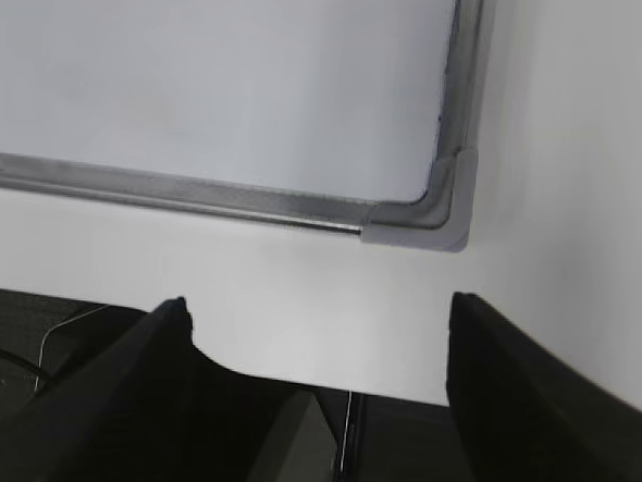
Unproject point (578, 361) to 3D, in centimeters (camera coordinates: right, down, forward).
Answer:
(11.3, 5.3, 23.7)

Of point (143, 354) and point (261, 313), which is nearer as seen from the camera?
point (143, 354)

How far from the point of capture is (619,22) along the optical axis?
0.233m

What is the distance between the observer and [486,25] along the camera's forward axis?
0.234 m

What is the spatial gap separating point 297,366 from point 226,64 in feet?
0.474

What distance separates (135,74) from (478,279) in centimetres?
18.6

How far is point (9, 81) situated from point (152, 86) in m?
0.073

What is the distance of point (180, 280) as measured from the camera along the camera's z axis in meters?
0.258

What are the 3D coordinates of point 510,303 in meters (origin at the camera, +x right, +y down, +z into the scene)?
(0.085, 0.028, 0.240)

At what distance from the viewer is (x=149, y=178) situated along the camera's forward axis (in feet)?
0.816

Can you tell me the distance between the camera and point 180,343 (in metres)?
0.111

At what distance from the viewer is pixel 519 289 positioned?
0.240 m

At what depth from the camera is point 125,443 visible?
85 mm

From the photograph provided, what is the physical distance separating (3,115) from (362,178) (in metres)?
0.177

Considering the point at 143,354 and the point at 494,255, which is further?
the point at 494,255

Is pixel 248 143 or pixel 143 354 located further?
pixel 248 143

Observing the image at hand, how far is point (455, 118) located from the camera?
234 millimetres

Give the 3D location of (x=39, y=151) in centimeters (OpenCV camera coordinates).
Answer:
(-13.5, -4.3, 25.8)

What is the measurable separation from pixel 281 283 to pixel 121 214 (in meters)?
0.085

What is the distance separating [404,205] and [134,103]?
0.445 ft

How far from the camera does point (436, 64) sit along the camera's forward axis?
0.776 ft
